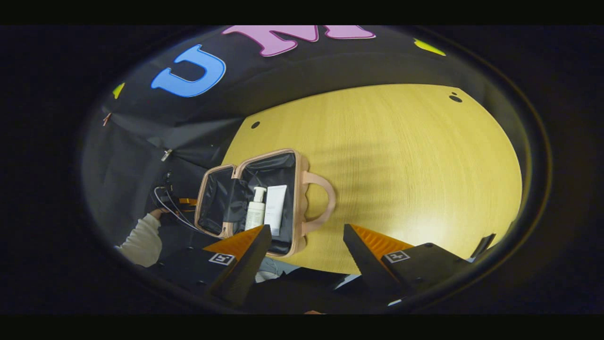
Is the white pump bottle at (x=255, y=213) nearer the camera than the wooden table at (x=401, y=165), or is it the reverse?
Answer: wooden table
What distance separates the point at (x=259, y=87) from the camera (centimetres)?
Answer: 43
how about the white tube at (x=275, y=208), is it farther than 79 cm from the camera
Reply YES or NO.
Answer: NO
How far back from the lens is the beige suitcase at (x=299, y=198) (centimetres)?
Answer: 29
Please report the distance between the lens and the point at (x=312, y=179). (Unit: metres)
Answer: 0.33
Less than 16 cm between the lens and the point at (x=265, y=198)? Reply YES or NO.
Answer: NO
